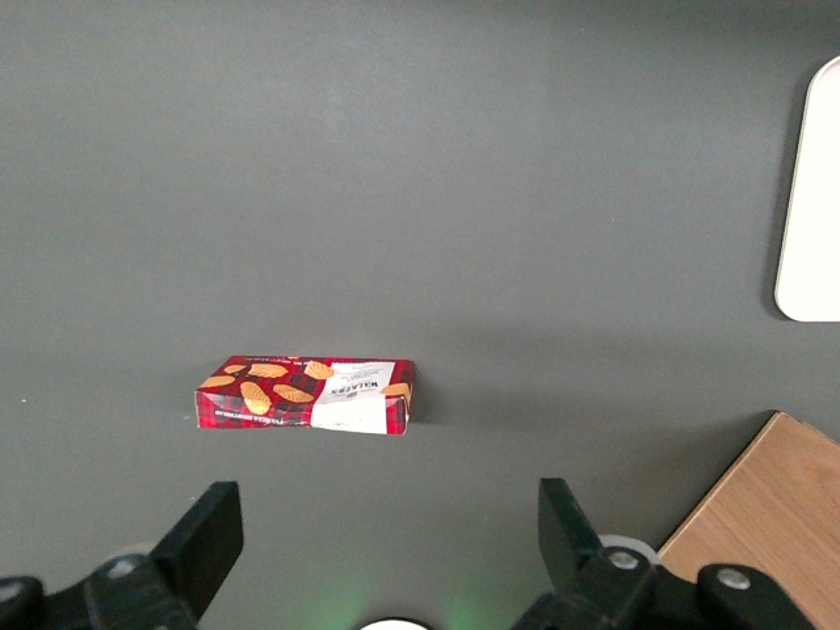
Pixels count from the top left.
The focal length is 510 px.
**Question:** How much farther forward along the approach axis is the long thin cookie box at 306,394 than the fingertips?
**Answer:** 36.7 cm

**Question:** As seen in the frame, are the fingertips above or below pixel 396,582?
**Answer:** above

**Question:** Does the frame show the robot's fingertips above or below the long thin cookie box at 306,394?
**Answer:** below

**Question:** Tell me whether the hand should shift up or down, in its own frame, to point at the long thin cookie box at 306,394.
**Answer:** down

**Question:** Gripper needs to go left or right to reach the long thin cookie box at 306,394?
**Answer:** left

